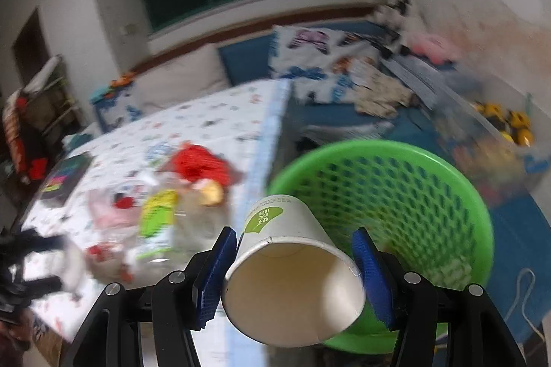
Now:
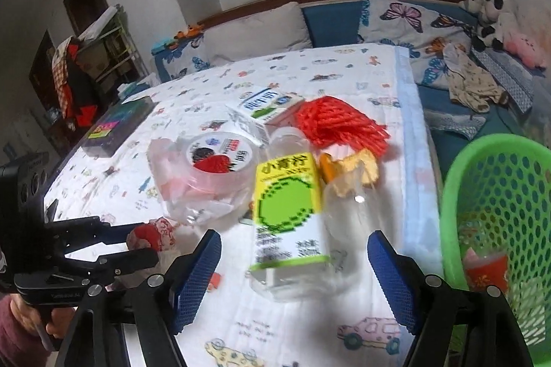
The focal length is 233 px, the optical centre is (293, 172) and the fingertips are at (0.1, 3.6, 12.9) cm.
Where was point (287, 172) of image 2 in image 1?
[158, 203]
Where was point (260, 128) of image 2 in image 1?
[154, 174]
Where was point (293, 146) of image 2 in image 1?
[167, 185]
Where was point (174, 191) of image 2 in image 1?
[103, 223]
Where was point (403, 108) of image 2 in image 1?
[263, 139]
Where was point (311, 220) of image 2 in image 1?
[167, 230]
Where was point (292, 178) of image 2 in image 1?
[160, 206]
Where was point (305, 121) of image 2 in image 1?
[177, 166]
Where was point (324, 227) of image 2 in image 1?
[174, 234]
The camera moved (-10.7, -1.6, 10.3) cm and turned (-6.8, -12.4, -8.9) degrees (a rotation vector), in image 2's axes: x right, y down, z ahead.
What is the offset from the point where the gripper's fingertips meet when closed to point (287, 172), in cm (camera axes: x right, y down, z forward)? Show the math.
Same point in image 1: (158, 203)
Lens distortion: too large to triangulate
Depth by eye ≈ 18.7 cm
Right of the camera = (x − centre x) × depth / focal length = (287 − 293) × 18.7 / 233 = -0.5 cm
Down from the camera = (y − centre y) × depth / focal length = (172 − 172) × 18.7 / 233 = 0.0 cm
From the fingertips = (right, down, depth) − fingertips = (-0.5, 0.0, 18.7) − (0.1, 3.6, 12.9) = (-0.6, -3.6, 5.8) cm
Between the fingers? no
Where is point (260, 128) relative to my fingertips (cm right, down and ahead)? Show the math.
Same point in image 1: (154, 174)
Lens distortion: too large to triangulate
Depth by eye ≈ 26.6 cm
Right of the camera ≈ -3.9 cm
Down from the camera ≈ -5.1 cm
From the fingertips = (right, down, depth) − fingertips = (-3.9, -5.1, 26.6) − (0.1, 3.6, 12.9) = (-4.0, -8.7, 13.7) cm
Between the fingers? no
